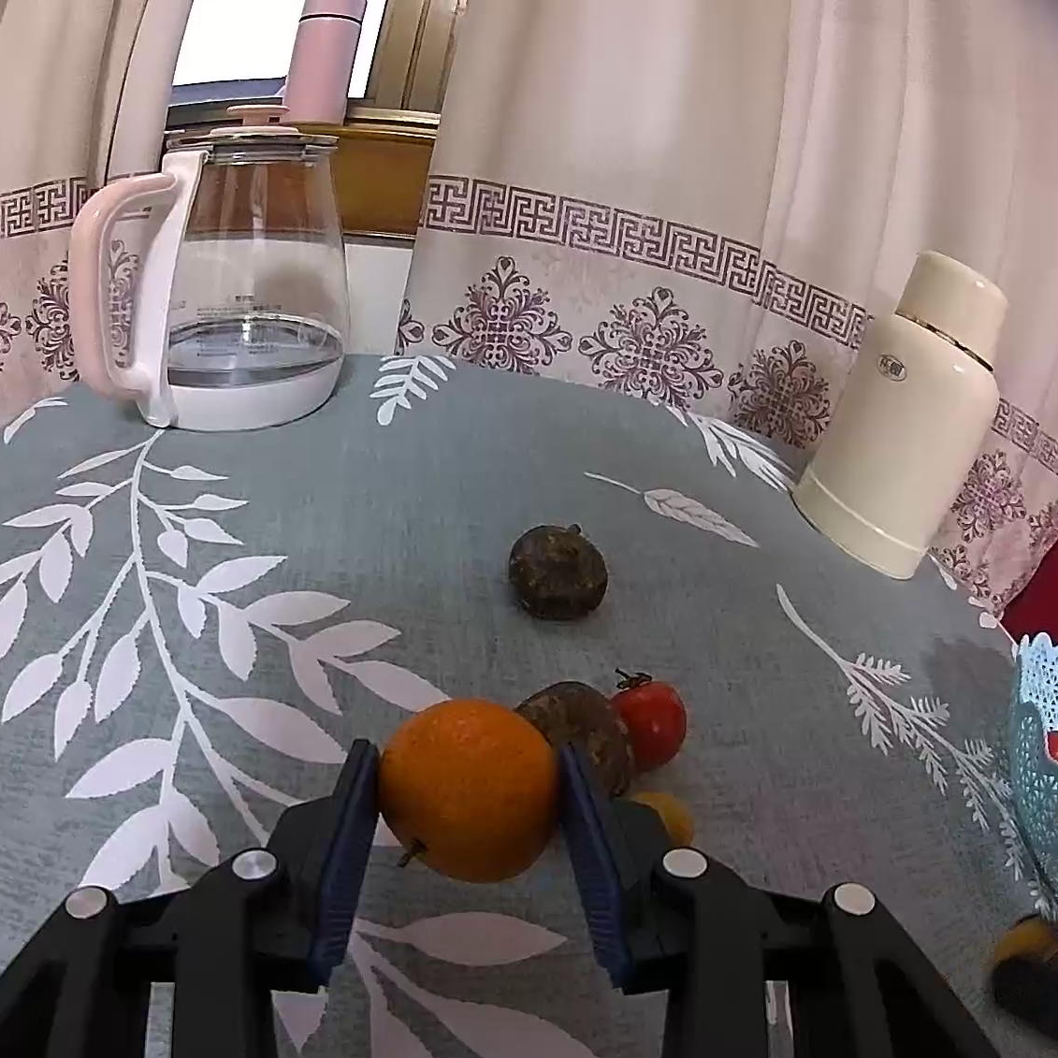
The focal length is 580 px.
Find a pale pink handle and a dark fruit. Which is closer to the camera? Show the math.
Pale pink handle: at (114, 200), depth ~ 19.2 cm
Dark fruit: at (556, 572), depth ~ 22.6 cm
Comparison: 19.2 < 22.6
Closer to the camera: pale pink handle
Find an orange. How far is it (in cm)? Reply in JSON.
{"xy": [468, 778], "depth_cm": 10.5}
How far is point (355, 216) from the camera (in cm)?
44.4
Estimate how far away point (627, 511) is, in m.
0.312
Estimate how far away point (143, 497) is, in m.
0.243
